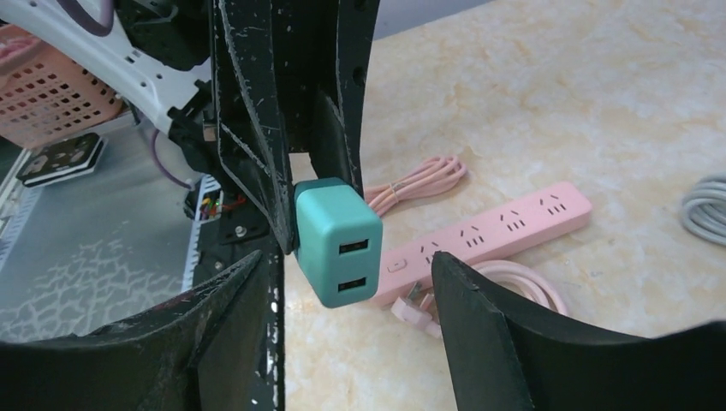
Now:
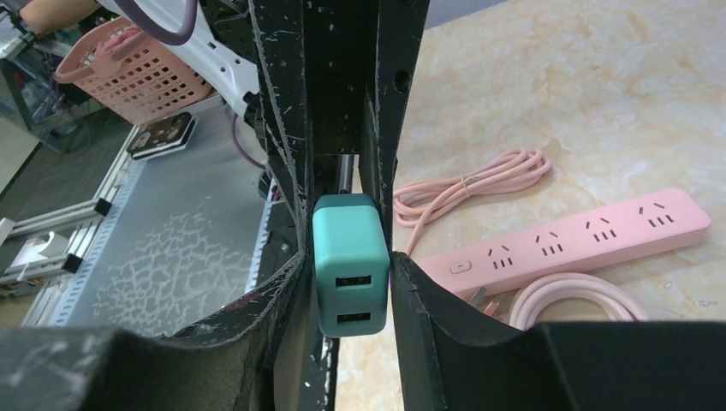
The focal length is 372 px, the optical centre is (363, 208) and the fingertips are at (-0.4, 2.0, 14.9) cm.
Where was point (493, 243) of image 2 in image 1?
[424, 241]
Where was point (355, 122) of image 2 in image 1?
[305, 120]
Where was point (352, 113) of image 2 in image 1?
[302, 112]
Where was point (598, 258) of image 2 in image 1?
[512, 244]
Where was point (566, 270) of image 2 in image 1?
[489, 258]
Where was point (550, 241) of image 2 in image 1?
[472, 234]
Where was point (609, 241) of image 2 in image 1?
[520, 230]
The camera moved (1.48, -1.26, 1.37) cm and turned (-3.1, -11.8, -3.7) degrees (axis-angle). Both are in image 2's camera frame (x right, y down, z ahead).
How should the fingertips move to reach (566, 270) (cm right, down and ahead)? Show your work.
Same point in image 1: (489, 258)
Lens distortion: small
With the camera's turn undone = (489, 258) rotated by (3.1, 11.8, 3.7) degrees = (578, 253)
Parallax in y = 253 - 270 = -17 px
Pixels from centre = 253 - 208 = 45 px
Depth = (focal length * move down - pixels from centre * move ahead) / parallax = (372 * (-1.26) - 45 * 1.37) / (-17) = (-468.72 - 61.65) / (-17) = -530.37 / (-17) = 31.2 cm
Right of the camera: about 17.2 cm
Down from the camera: about 5.3 cm
From the fingertips = (right, down, depth) - fingertips = (17.2, 5.3, 31.2) - (-0.4, 2.0, 14.9) = (17.6, 3.3, 16.3) cm
Would the fingertips close on that exact spot? no
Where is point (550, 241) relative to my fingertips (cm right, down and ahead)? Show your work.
Same point in image 1: (472, 234)
Lens distortion: small
With the camera's turn undone = (472, 234) rotated by (3.1, 11.8, 3.7) degrees = (560, 225)
Parallax in y = 225 - 241 = -16 px
Pixels from centre = 225 - 208 = 17 px
Depth = (focal length * move down - pixels from centre * move ahead) / parallax = (372 * (-1.26) - 17 * 1.37) / (-16) = (-468.72 - 23.29) / (-16) = -492.01 / (-16) = 30.8 cm
Right of the camera = (x - centre x) * depth / focal length = (550 - 363) * 30.8 / 372 = 15.5 cm
Down from the camera = (y - centre y) * depth / focal length = (241 - 208) * 30.8 / 372 = 2.7 cm
From the fingertips = (right, down, depth) - fingertips = (15.5, 2.7, 30.8) - (-0.4, 2.0, 14.9) = (15.9, 0.7, 15.9) cm
Would the fingertips close on that exact spot? no
